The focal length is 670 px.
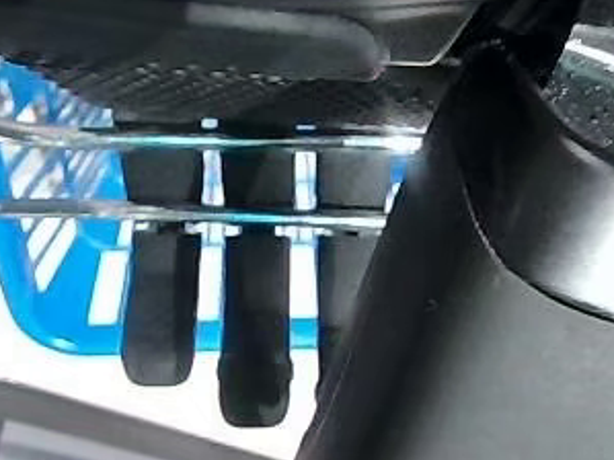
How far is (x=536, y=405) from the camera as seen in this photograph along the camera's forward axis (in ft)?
0.217

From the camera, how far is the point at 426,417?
0.069m

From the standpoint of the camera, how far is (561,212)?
6.1 cm

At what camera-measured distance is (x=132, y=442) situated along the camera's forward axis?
0.812 meters

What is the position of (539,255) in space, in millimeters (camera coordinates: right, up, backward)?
(22, -3, -62)

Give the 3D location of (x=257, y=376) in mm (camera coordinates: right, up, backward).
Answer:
(-11, -33, -147)

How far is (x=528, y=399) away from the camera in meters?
0.066

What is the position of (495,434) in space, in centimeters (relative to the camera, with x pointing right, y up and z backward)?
(2.0, -2.1, -6.7)

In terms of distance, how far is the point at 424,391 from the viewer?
0.069 m

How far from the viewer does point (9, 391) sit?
0.764m

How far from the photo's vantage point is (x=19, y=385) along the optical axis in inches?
31.27

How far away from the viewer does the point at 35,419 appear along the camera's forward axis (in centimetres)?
74.1
